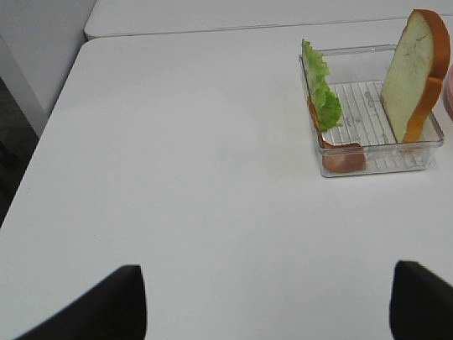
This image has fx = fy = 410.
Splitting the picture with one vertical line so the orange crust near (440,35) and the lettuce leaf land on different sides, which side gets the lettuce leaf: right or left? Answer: Left.
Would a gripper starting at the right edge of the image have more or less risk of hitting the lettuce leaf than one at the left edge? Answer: More.
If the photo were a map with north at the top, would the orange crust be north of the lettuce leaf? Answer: Yes.
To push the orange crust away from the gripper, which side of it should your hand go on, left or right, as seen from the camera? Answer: Left.
